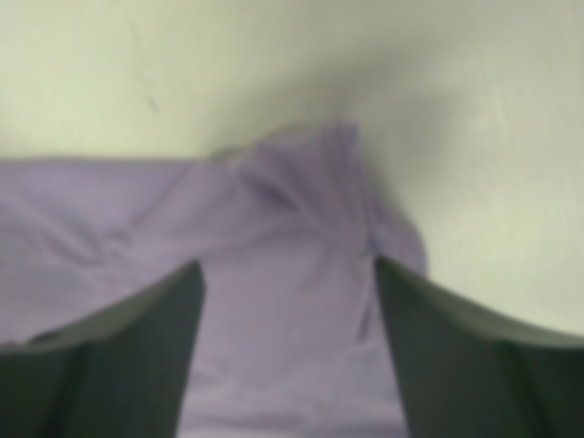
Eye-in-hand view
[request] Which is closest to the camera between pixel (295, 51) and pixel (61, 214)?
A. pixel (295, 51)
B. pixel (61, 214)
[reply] A
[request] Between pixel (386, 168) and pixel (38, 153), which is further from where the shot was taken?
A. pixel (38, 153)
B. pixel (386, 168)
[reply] A
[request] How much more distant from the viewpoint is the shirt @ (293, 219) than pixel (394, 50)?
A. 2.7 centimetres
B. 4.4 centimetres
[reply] B
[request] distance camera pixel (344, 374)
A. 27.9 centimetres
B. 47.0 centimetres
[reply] A
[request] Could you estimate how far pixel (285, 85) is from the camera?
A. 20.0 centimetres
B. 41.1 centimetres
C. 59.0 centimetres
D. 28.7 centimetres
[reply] A
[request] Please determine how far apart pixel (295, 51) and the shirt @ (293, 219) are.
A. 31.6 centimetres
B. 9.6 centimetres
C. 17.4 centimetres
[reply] B
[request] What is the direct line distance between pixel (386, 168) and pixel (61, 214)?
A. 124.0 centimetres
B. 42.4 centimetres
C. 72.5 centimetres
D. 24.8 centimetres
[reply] D
